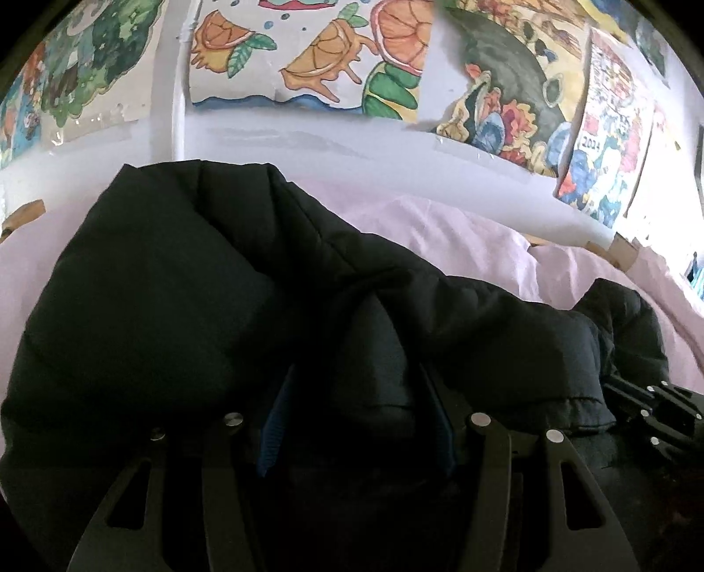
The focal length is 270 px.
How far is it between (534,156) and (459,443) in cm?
40.9

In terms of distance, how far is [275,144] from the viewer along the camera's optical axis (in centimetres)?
25.4

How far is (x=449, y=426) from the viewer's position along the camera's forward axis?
7.2 cm

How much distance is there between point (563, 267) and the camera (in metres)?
0.272

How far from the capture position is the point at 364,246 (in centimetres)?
12.4

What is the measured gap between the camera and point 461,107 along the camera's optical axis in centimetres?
24.7

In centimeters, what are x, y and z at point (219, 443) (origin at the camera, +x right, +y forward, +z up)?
(-3.7, 6.2, -4.0)

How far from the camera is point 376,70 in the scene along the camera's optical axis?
0.210m

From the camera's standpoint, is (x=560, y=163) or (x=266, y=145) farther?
(x=560, y=163)

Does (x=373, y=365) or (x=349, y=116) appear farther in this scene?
(x=349, y=116)

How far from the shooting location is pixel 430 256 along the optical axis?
8.17 inches

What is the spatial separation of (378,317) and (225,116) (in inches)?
10.72

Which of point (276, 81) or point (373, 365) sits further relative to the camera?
point (276, 81)

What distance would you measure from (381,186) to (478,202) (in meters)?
0.144

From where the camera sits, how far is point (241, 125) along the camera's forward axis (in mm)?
231

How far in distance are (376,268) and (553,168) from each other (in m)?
0.403

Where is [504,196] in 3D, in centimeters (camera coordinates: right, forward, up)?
(22.5, 33.1, 14.9)

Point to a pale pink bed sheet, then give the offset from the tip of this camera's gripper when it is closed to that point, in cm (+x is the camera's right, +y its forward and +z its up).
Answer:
(462,229), offset (11.5, 12.7, 10.7)

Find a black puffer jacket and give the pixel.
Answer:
(185, 281)
